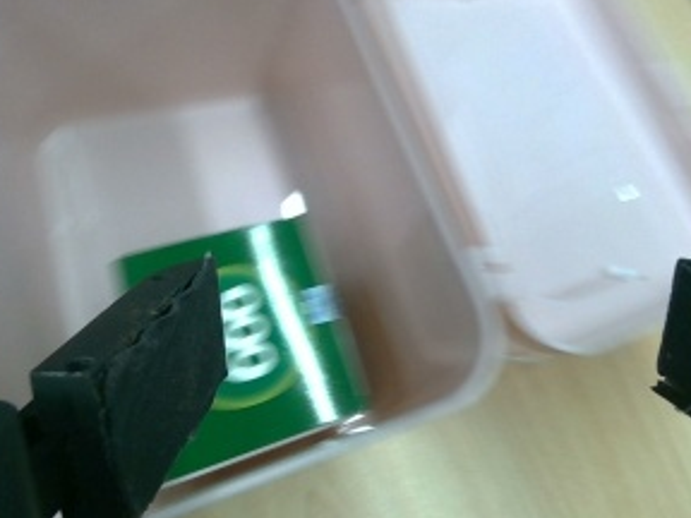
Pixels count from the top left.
Tell me: the spot at 82,435 or the spot at 370,281, which is nearer the camera? The spot at 82,435.
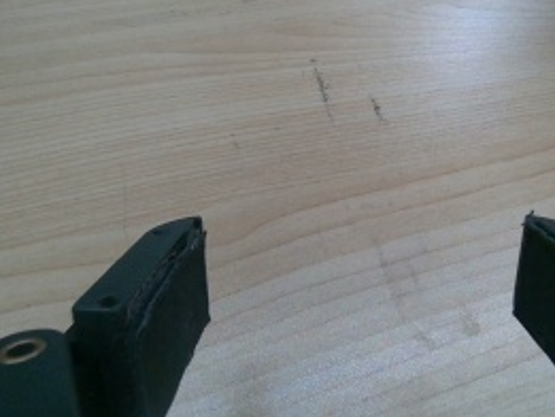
Tell me: the spot at 362,298 or the spot at 411,118, which is nearer the camera? The spot at 362,298.
